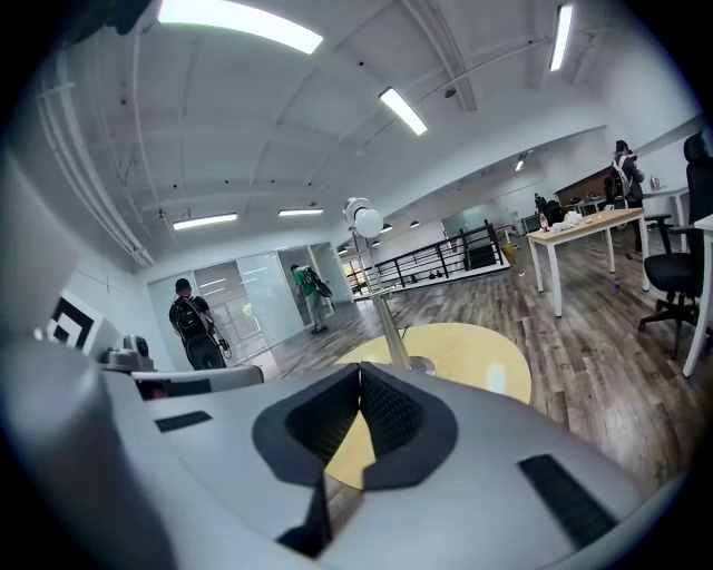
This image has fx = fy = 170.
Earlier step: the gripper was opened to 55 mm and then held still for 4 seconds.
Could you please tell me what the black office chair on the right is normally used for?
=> Sitting at a desk
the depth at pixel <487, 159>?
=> I'd say 2.46 metres.
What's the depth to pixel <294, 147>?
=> Looks like 2.83 metres.
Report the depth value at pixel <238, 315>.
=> About 3.68 metres from the camera.
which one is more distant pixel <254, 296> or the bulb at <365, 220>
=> It's pixel <254, 296>.
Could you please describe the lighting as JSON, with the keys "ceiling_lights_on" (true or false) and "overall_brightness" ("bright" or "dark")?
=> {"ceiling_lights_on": true, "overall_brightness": "bright"}
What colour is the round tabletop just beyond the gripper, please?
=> The round tabletop is pale yellow.
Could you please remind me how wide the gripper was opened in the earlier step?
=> 55 mm
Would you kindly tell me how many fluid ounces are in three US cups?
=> Three US cups contain 24 US fluid ounces.
